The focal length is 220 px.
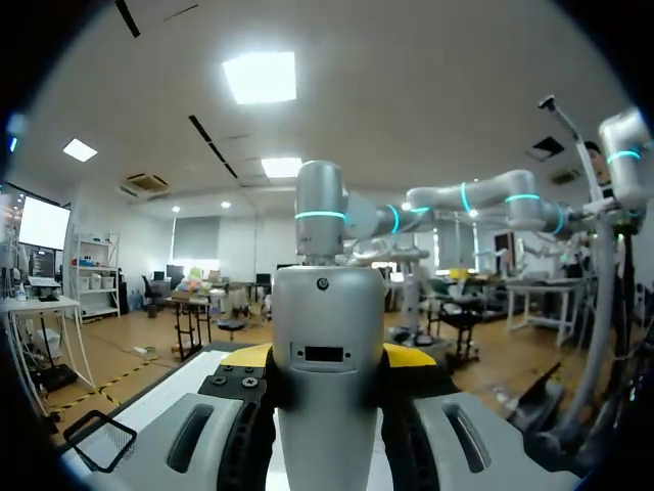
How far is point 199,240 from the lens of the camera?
178.74 inches

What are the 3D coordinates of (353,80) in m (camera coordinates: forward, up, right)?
(1.494, 1.563, 0.189)

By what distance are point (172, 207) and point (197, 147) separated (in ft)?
8.265

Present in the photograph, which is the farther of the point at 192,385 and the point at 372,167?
the point at 372,167

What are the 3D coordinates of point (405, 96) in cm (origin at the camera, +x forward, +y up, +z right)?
(164.3, 154.7, 72.2)

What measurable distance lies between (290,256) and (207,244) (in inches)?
81.07

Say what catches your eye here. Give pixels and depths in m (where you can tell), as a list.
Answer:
- black mesh pen holder (99, 438)
- probe (328, 410): 0.070 m

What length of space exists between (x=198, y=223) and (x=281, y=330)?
560.8 centimetres

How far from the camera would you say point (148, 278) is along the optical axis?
3.813 meters

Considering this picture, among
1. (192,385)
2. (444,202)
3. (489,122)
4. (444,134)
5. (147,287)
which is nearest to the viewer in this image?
(192,385)

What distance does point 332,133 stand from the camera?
7.761ft

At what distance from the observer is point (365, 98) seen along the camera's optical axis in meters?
1.740

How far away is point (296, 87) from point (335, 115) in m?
0.580

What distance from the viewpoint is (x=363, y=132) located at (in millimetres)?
2331

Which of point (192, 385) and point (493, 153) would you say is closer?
point (192, 385)

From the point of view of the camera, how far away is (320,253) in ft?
1.309

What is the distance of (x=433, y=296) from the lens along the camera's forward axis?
232.0 centimetres

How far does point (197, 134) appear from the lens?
1.982 meters
